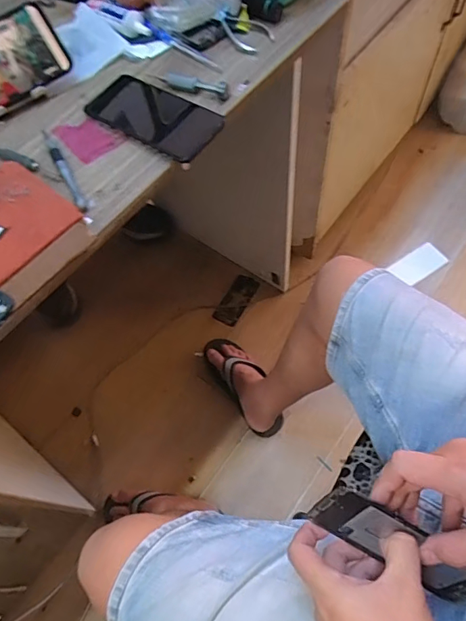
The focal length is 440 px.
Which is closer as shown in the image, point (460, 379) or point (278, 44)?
point (460, 379)

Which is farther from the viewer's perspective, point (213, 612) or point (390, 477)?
point (213, 612)

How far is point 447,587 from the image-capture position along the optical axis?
38.0 centimetres

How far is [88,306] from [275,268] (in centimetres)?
51.7

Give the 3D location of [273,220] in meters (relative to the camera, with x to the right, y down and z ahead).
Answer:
(0.096, -0.211, 1.036)

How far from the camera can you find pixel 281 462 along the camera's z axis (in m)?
1.044

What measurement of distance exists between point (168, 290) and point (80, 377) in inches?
12.76

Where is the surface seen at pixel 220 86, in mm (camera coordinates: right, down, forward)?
(-14, -250, 491)

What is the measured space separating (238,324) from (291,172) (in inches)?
18.97

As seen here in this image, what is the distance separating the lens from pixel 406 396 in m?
0.502

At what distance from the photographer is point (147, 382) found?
1115 millimetres

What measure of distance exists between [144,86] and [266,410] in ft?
2.226

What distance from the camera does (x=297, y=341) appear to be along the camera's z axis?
0.769 m

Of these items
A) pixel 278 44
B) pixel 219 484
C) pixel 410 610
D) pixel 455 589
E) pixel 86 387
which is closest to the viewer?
pixel 410 610

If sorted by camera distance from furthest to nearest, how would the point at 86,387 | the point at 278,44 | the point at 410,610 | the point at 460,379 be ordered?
the point at 86,387 → the point at 278,44 → the point at 460,379 → the point at 410,610

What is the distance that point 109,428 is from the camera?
3.539 ft

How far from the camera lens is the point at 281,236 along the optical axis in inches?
42.36

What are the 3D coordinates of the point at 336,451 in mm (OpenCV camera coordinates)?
(237, 323, 1006)

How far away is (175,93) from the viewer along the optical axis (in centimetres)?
51.3

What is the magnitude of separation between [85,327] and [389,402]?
883 mm

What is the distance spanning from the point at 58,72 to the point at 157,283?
0.735 m

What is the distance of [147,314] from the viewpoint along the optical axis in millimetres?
1206

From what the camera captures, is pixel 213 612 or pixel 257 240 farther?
pixel 257 240
